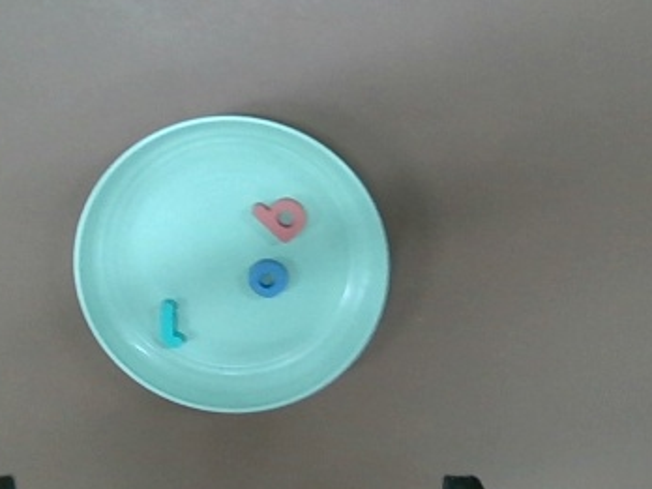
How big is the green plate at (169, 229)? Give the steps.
True size ≈ 19.8 cm
Edges: (74, 264), (388, 264)
Apparent size = 388 - 74 = 314 px
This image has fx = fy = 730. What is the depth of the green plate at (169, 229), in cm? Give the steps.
Depth = focal length · true size / apparent size = 730 · 19.8 / 314 = 46.0 cm
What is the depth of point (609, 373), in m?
0.508
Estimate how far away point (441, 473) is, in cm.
52.8
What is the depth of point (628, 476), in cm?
53.0
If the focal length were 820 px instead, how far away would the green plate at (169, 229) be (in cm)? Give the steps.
Depth = focal length · true size / apparent size = 820 · 19.8 / 314 = 51.7 cm
